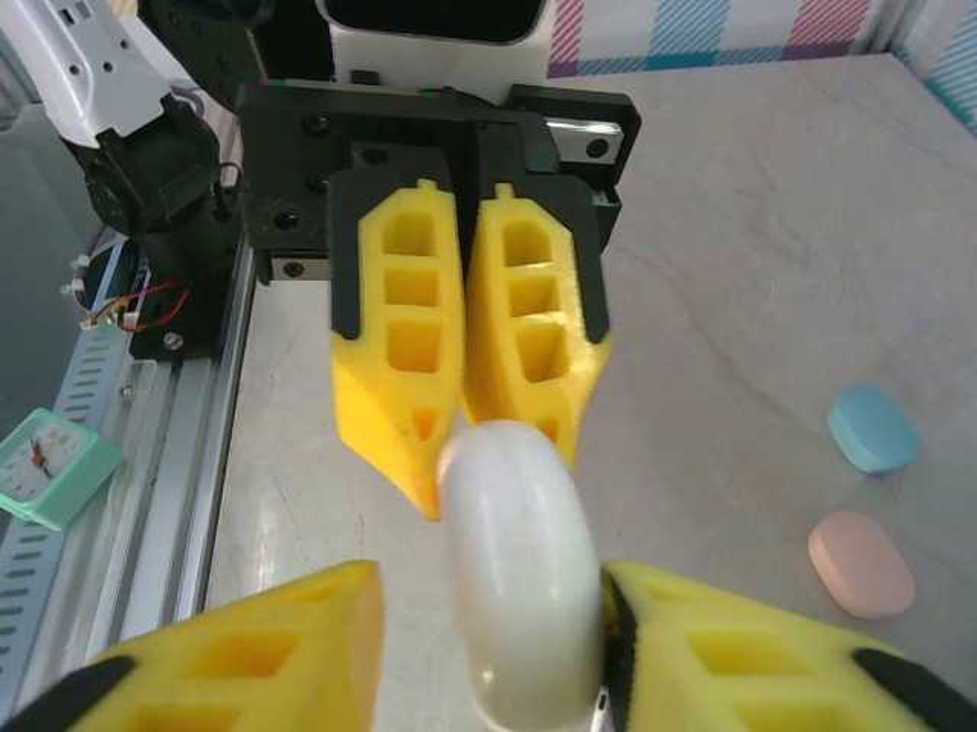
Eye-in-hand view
The camera is separated from the pink oval pebble at (863, 566) by 13 inches.
A grasp on the pale blue oval pebble at (873, 429) requires a jaw opening of about 2 inches.
Seen from the camera, the pale blue oval pebble at (873, 429) lies at a depth of 15 inches.
